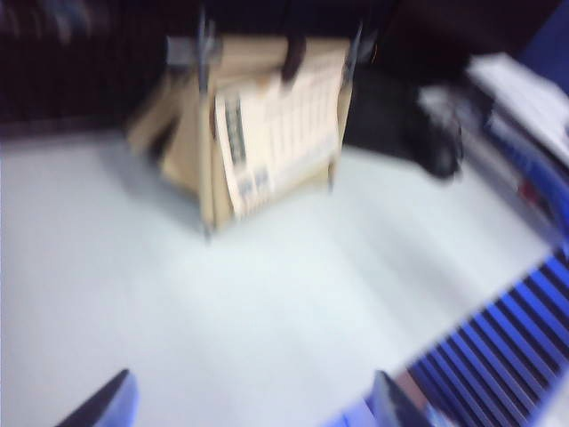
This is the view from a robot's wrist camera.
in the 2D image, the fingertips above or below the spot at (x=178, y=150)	below
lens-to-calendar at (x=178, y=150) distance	32 cm
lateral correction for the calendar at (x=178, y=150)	8 cm left
